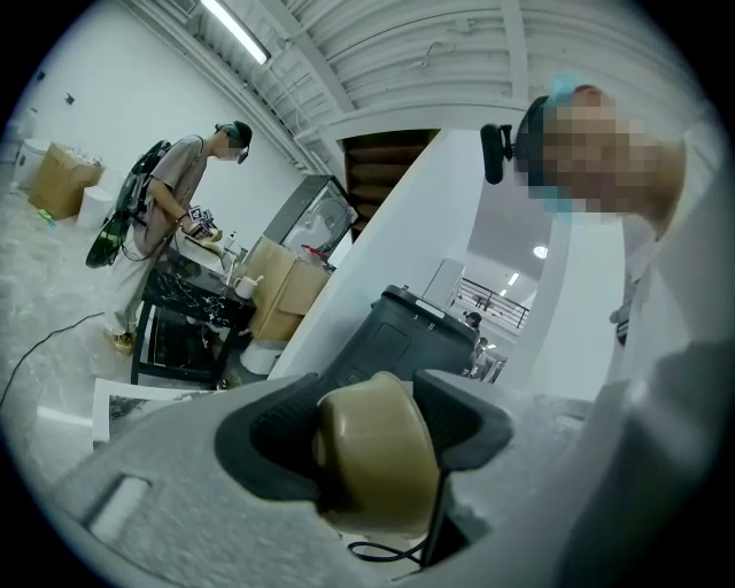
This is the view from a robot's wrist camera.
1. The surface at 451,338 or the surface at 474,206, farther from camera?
the surface at 474,206
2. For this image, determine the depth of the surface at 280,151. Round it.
about 235 cm
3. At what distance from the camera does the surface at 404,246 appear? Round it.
about 119 cm
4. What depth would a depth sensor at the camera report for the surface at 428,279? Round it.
about 197 cm
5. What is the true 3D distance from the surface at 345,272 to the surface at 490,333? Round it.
about 563 cm
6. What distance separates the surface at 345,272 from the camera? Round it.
about 89 cm
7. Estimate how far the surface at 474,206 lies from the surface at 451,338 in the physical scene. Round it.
about 271 cm
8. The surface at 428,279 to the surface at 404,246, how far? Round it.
about 92 cm
